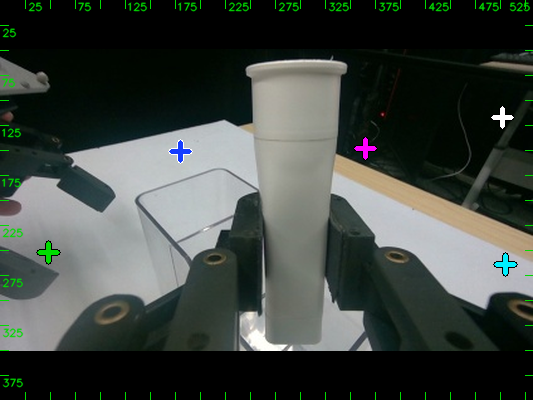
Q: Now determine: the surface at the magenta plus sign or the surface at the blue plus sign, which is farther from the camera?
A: The surface at the magenta plus sign.
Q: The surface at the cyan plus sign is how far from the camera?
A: Its depth is about 26.9 cm.
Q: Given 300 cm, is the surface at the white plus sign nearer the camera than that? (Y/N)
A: Y
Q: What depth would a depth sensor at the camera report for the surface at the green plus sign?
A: About 24.9 cm.
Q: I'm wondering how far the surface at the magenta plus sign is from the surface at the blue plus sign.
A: It comes to 179.2 cm.
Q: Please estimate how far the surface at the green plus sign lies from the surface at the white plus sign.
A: My estimate is 207.7 cm.
